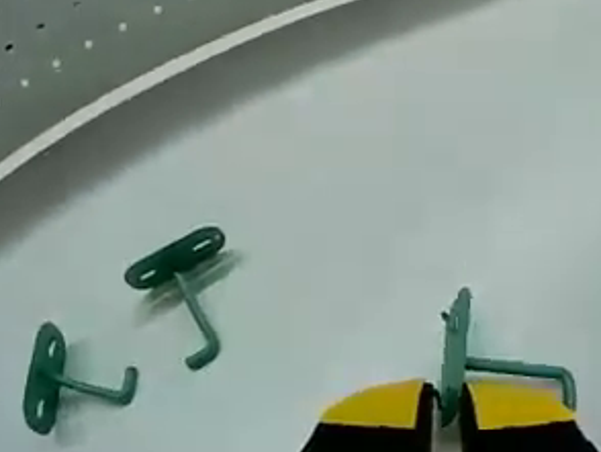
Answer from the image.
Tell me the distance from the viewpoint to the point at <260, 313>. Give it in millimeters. 157 millimeters
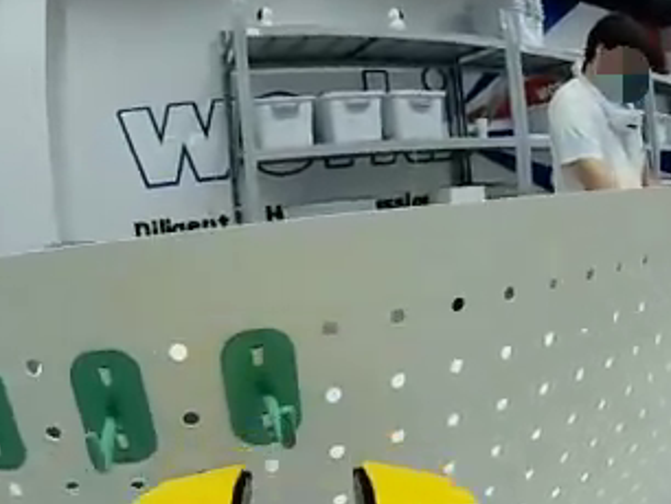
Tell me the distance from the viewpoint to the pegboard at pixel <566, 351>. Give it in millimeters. 198 millimeters
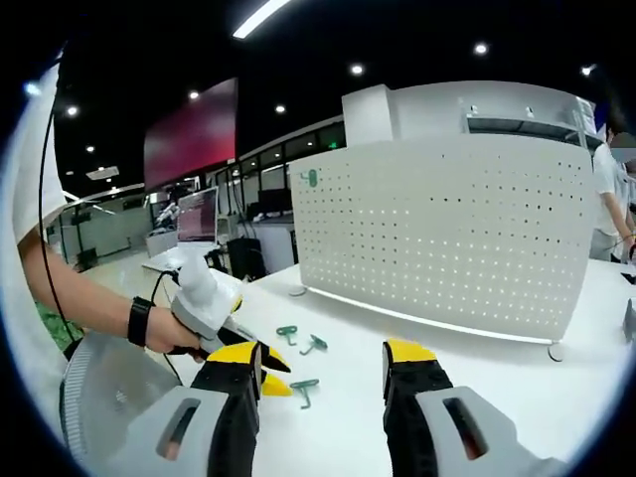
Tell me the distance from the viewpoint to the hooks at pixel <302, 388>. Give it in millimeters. 260 millimeters
